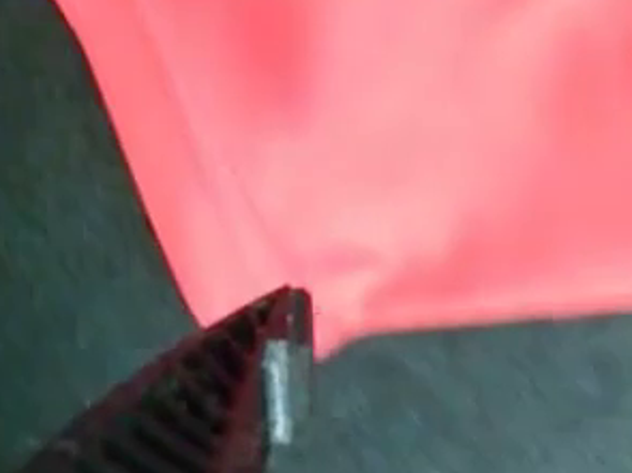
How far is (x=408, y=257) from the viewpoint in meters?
0.175

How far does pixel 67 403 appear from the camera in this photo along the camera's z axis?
0.668 ft

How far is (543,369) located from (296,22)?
0.084m

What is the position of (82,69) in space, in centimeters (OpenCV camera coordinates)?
(-4.0, -2.8, 16.4)

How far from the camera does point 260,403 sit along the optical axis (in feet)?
0.384

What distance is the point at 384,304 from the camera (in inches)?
7.07

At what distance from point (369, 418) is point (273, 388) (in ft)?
0.278

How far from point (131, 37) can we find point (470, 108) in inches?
2.29

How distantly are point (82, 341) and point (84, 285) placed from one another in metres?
0.014

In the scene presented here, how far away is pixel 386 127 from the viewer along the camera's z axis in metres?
0.166

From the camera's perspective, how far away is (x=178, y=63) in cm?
16.3

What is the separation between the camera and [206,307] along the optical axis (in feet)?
0.613

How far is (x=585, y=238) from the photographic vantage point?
0.170m

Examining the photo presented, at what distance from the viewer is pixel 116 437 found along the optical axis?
0.334 feet

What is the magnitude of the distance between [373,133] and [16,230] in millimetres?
69

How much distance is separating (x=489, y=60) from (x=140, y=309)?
3.23 inches

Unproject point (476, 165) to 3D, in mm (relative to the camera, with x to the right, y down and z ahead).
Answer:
(28, -12, 167)

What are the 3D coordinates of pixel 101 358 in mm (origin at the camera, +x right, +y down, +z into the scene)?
(-42, 24, 197)
